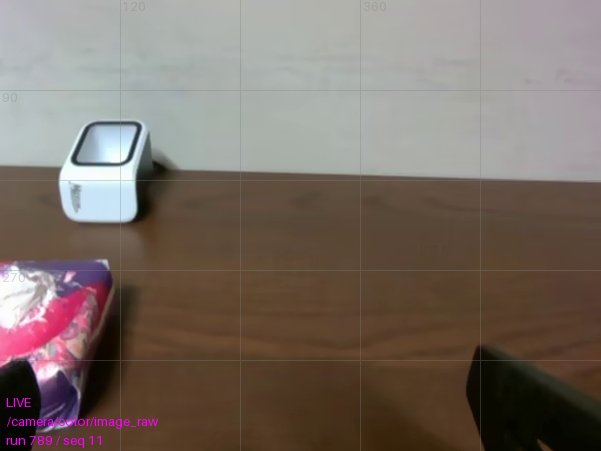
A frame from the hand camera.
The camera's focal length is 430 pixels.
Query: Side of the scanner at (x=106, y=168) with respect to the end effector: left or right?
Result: Hmm, left.
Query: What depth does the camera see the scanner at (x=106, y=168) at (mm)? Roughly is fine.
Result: 470 mm from the camera.
